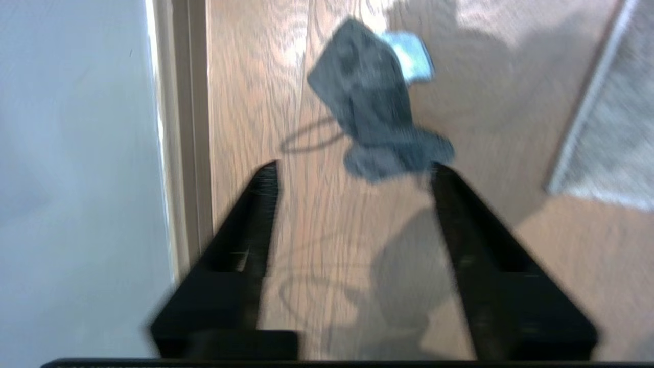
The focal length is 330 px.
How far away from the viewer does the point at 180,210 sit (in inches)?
15.88

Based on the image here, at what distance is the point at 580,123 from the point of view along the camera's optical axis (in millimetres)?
329

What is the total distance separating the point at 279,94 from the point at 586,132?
12.70 inches

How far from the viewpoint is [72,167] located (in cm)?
25.8

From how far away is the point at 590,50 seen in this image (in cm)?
30.4

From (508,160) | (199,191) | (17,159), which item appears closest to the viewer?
(17,159)

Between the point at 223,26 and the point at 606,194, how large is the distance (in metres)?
0.449

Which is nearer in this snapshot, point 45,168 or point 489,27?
point 45,168

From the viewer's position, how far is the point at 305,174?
16.51 inches

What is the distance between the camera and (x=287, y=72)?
37.1 centimetres

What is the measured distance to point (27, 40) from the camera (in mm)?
208

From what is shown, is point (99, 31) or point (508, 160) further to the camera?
point (508, 160)

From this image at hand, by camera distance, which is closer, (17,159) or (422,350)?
(17,159)

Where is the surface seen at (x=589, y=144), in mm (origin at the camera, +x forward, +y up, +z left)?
(333, 46, -264)

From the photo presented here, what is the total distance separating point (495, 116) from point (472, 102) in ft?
0.090

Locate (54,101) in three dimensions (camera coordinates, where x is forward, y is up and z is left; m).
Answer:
(0.232, 0.062, 0.191)

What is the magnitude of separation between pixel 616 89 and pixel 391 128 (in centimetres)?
21.3

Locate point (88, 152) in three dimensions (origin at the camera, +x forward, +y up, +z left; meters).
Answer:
(0.269, 0.031, 0.193)

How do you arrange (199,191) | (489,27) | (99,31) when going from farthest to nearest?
(199,191) → (489,27) → (99,31)

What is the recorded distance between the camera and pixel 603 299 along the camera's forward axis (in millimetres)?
406

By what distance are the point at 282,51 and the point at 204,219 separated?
0.797 feet

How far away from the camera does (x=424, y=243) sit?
0.425 meters

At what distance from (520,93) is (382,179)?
0.535 ft
